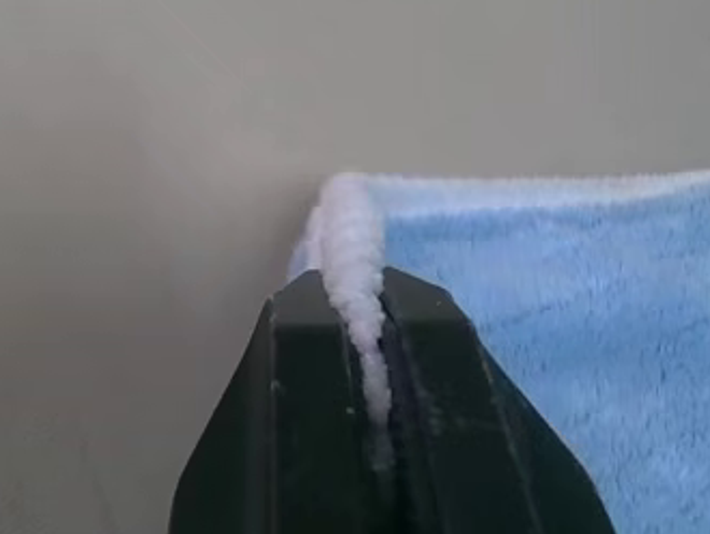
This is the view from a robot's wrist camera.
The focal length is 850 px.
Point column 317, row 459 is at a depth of 0.065m.
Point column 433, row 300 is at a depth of 0.083m.
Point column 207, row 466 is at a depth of 0.065m.
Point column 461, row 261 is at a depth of 0.143m.
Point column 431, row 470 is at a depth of 0.065m.
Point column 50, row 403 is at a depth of 0.117m.
